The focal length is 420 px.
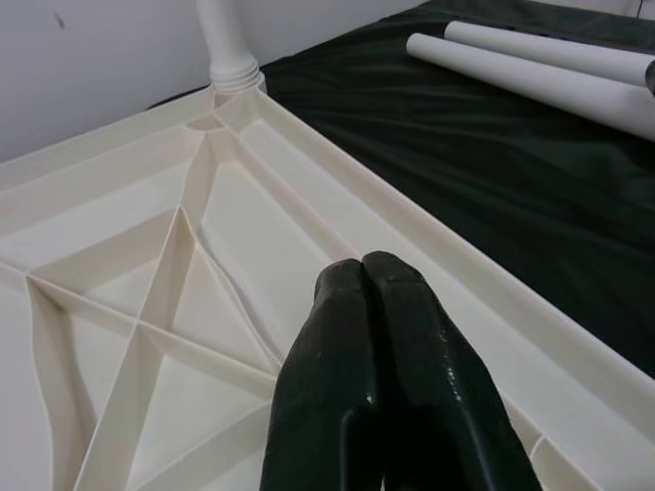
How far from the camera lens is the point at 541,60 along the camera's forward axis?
382 mm

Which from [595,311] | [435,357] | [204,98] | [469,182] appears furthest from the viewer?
[204,98]

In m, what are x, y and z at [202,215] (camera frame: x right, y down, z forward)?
(-0.101, -0.022, 0.321)

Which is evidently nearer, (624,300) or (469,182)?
(624,300)

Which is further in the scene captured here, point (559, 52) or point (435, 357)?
point (559, 52)

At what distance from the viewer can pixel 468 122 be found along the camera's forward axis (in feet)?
1.275

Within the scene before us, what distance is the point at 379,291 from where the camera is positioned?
0.244 feet

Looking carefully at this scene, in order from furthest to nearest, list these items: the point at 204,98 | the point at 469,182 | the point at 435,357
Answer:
1. the point at 204,98
2. the point at 469,182
3. the point at 435,357

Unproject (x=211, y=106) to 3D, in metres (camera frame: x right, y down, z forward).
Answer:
(-0.121, -0.136, 0.411)

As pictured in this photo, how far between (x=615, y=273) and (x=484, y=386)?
23.1 cm

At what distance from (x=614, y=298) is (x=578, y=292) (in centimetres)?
1.8

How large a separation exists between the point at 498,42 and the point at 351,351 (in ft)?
1.447

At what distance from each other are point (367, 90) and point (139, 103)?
244 millimetres

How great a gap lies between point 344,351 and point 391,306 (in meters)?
0.012

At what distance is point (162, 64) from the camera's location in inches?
16.54

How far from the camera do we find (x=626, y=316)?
220 mm

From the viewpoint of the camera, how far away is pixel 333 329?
0.066m

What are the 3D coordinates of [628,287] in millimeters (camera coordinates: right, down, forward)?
(167, 25, 233)

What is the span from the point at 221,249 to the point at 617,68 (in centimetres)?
34.4

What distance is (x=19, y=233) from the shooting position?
1.039ft

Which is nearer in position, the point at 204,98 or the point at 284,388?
the point at 284,388

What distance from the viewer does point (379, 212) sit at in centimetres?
28.4

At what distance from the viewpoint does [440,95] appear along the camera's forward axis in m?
0.434
